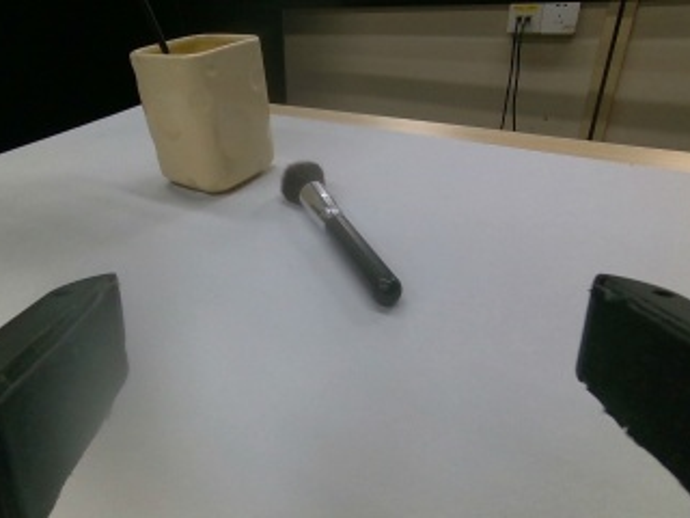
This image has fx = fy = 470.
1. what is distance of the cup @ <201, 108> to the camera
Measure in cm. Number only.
33.4
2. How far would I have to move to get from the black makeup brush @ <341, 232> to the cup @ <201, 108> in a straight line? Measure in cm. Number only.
14.6
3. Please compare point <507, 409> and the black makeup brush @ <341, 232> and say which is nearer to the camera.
point <507, 409>
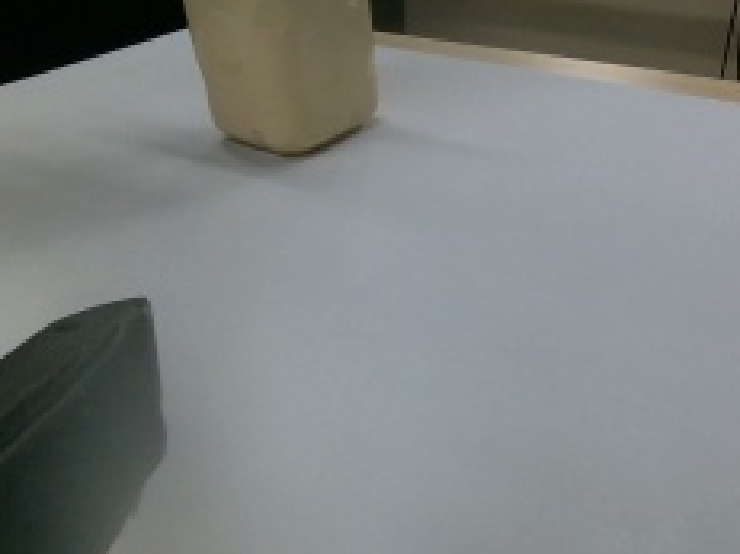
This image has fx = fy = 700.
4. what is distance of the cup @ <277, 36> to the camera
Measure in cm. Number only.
35.8
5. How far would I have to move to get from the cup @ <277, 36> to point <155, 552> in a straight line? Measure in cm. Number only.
25.7
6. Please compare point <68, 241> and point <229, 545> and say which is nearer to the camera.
point <229, 545>
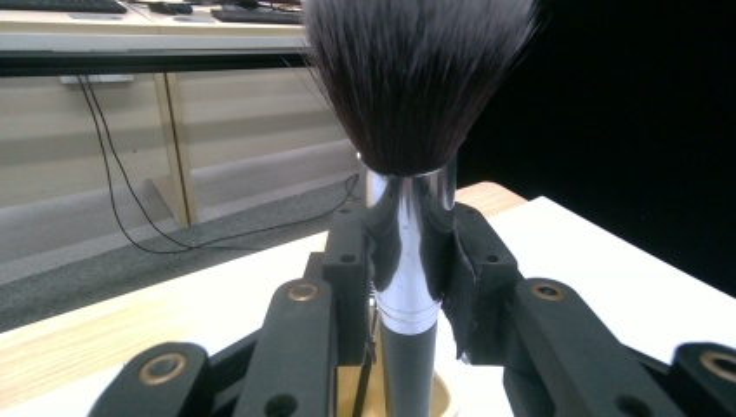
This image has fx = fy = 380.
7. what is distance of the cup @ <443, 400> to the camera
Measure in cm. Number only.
18.7
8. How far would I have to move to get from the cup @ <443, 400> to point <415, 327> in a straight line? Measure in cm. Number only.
11.4
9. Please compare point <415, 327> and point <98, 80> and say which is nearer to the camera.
point <415, 327>
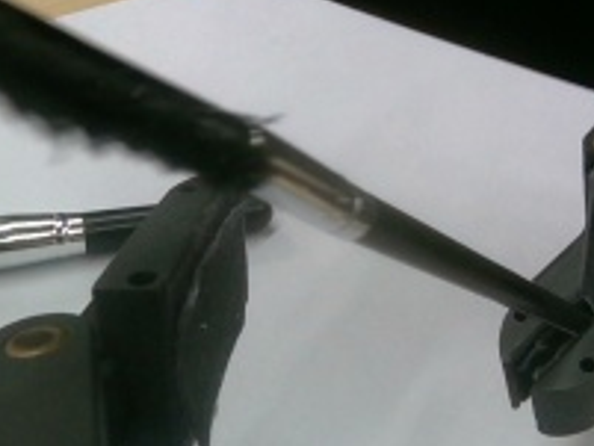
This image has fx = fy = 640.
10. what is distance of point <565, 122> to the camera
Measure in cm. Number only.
41.2
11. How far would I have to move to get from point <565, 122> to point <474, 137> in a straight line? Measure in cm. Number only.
7.8
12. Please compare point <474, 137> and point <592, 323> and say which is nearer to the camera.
point <592, 323>
